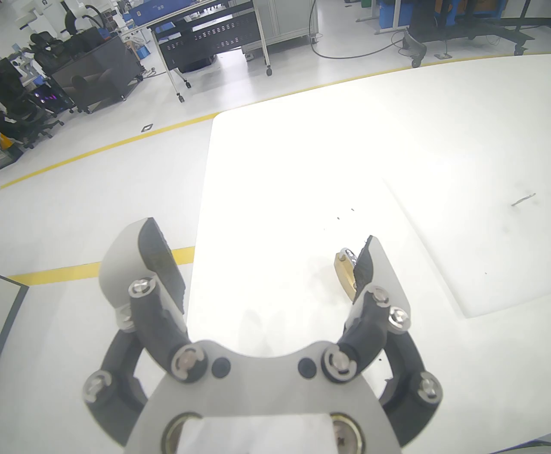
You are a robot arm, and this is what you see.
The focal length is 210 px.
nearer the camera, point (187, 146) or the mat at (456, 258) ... The mat at (456, 258)
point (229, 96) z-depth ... 2079 millimeters
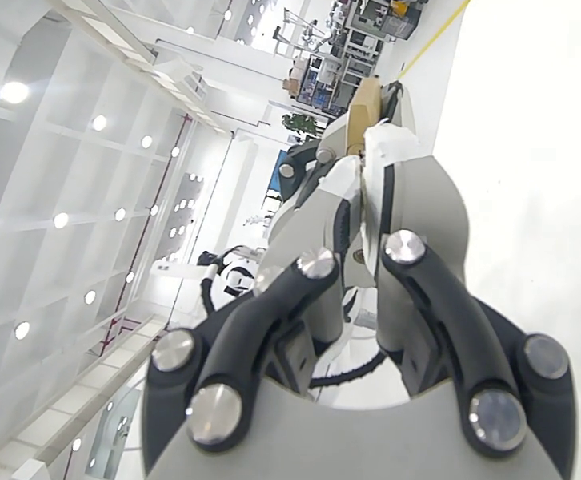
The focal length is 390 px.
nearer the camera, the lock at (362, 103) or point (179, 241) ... The lock at (362, 103)
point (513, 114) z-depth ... 366 millimeters
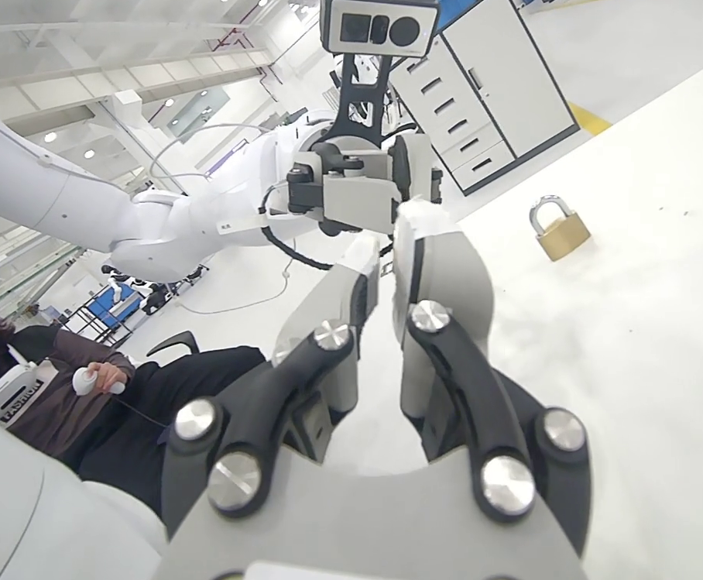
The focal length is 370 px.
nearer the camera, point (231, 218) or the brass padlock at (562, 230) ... The brass padlock at (562, 230)
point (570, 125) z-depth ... 1934 millimeters
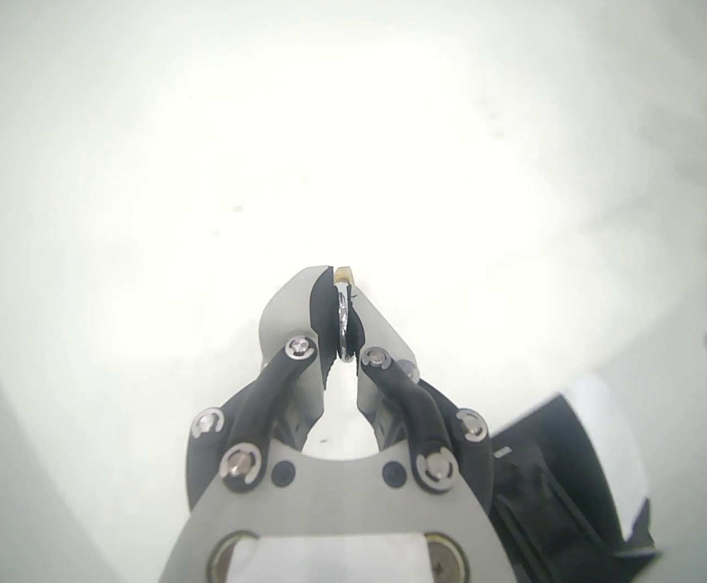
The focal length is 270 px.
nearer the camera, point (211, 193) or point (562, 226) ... Point (211, 193)
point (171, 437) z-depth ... 194 millimeters
